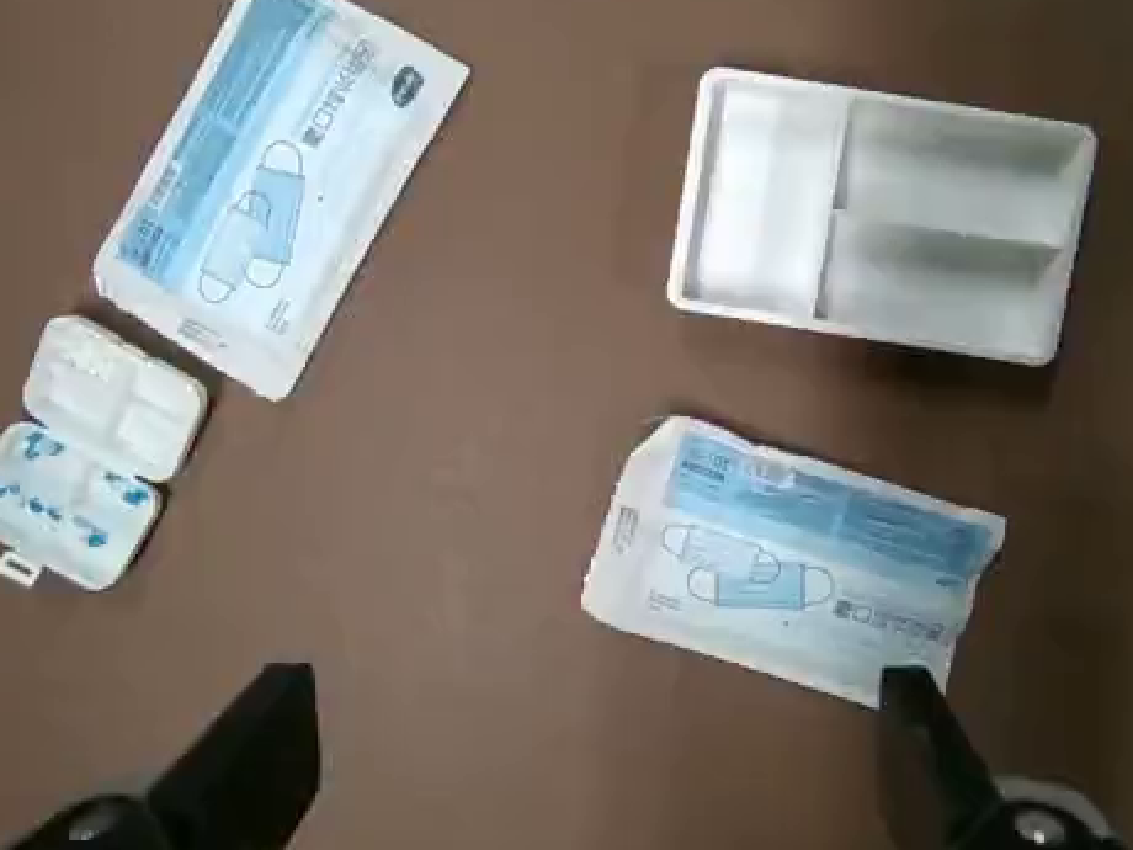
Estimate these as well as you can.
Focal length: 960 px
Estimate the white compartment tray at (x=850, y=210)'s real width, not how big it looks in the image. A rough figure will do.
14 cm
